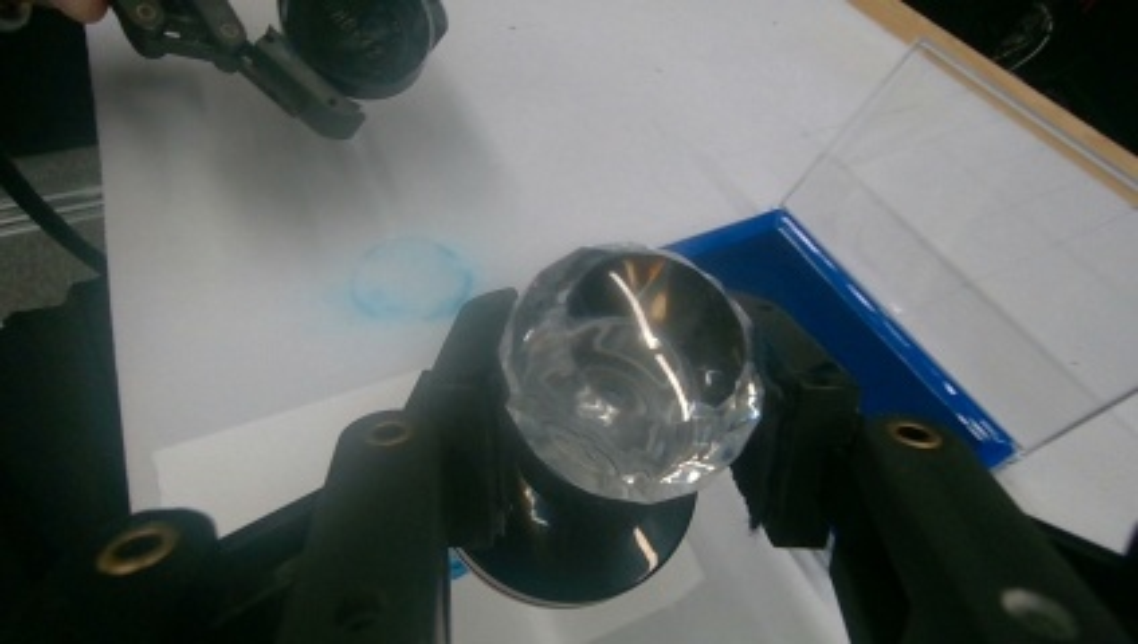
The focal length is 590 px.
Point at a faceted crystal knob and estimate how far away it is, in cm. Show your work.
Pixel: (634, 382)
Opposite edges: (542, 461), (718, 285)
Span in the image = √((718 - 542)² + (461 - 285)²) = 249 px
Physical span ≈ 3.7 cm
Depth = focal length · physical span / span in the image = 590 · 3.7 / 249 = 8.8 cm
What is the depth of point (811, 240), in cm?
25.7
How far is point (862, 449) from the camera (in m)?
0.070
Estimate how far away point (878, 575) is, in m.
0.064
